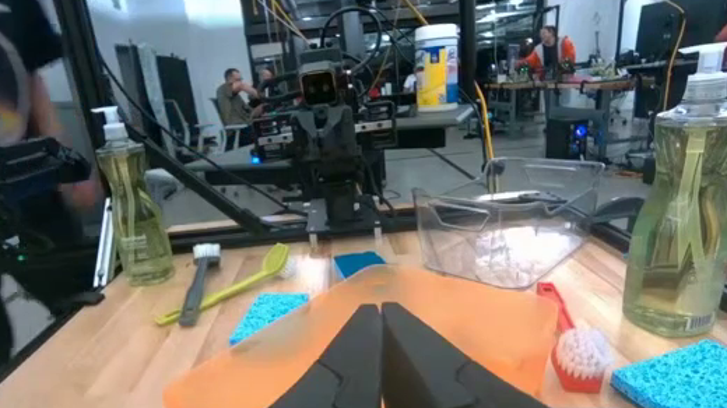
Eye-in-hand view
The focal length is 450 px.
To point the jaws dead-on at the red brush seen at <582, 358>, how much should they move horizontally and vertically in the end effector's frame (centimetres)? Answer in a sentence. To line the gripper up with the red brush seen at <582, 358> in its own frame, it should move 17.9 cm right and 14.9 cm down.
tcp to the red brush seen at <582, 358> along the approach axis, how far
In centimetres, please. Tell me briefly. 19.9 cm more.
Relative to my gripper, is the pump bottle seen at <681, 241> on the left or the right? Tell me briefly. Right!
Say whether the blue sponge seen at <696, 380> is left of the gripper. No
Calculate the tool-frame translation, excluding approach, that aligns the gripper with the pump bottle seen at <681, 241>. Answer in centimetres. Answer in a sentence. Aligning the claw with the pump bottle seen at <681, 241> in the gripper frame takes 28.6 cm right and 7.7 cm down.
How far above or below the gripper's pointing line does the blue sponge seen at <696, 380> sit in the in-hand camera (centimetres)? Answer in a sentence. Moving 15.4 cm down aligns it.
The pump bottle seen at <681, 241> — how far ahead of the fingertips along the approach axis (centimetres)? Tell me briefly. 26.7 cm ahead.
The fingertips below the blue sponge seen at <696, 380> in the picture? No.
